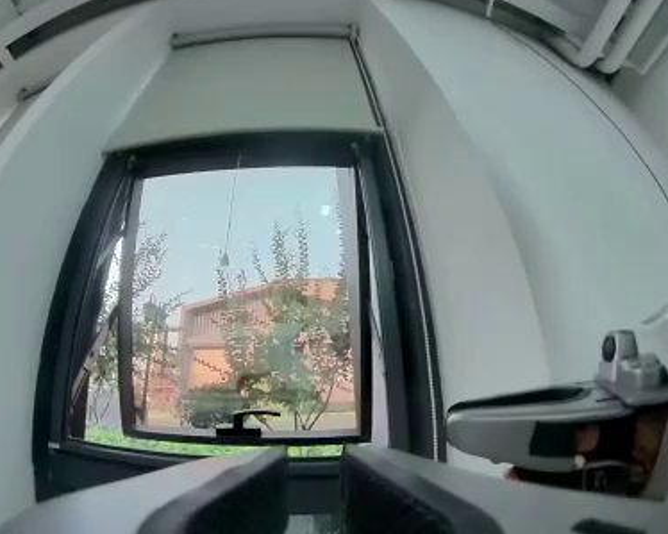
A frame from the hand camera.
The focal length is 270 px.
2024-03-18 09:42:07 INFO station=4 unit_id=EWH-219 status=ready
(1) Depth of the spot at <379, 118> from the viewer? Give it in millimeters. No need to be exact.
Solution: 682
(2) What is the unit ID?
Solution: EWH-219
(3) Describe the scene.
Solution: A wide-angle view looks towards a dark-framed window set between pale walls, with a light roller blind partly lowered above it. Outside are leafy trees, green plants and an orange-brown building under a pale sky. Dark gripper fingers show at the bottom, and a grey and black device sits at the right.
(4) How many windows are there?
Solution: There is one window.
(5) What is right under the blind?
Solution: A dark-framed window, tilted open, is right under the blind.
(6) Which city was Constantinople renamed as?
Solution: Constantinople became known as Istanbul.
